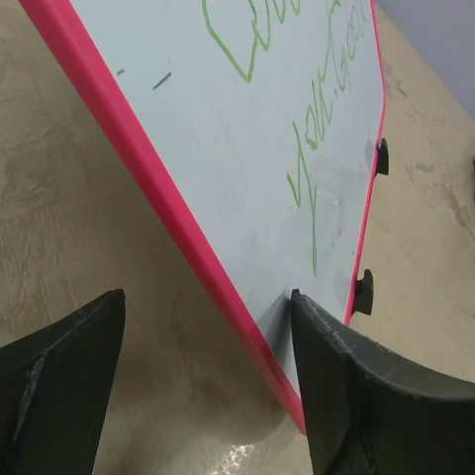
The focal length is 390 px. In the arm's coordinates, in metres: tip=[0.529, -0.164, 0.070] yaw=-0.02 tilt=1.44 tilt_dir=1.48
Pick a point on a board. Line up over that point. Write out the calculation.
Board: at (239, 108)
Spot straight below the gripper: (206, 304)
Gap right in the image ~ -0.016 m, after correcting for the viewing angle (in raw pixels, the point is right of the landing spot)
Gap up in the image ~ 0.041 m
Image right, in the arm's axes = (cos(yaw), sin(yaw)) = (cos(-0.02), sin(-0.02)) = (1.000, -0.020)
Image up, in the arm's axes = (-sin(yaw), cos(yaw)) = (0.020, 1.000)
Move = gap right * image right + gap up * image up = -0.016 * (1.000, -0.020) + 0.041 * (0.020, 1.000) = (-0.015, 0.041) m
Goal = tip + move = (0.529, -0.164) + (-0.015, 0.041) = (0.514, -0.123) m
Length of the move = sqrt((-0.015)**2 + 0.041**2) = 0.044 m
Already lined up (within 0.02 m)? 0.044 >= 0.02, so no
